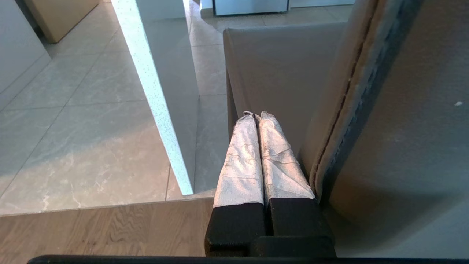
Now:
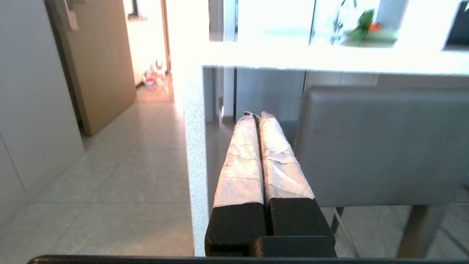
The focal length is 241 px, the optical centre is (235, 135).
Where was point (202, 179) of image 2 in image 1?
[140, 33]
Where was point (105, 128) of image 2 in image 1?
[71, 34]
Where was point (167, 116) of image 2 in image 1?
hidden
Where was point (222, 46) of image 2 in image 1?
out of view
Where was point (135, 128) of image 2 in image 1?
[104, 31]
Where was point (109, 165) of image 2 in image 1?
[80, 70]
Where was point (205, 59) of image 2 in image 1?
out of view
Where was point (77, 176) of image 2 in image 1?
[48, 83]
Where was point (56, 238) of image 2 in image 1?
[38, 138]
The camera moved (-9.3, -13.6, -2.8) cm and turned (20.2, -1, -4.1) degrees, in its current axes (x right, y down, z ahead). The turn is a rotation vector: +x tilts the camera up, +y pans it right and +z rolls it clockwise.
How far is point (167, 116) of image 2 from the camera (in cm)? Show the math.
Same point in image 1: hidden, so can't triangulate
Estimated depth ≈ 252.3 cm
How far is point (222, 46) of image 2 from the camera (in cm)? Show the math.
Same point in image 1: out of view, so can't triangulate
Estimated depth ≈ 41.3 cm
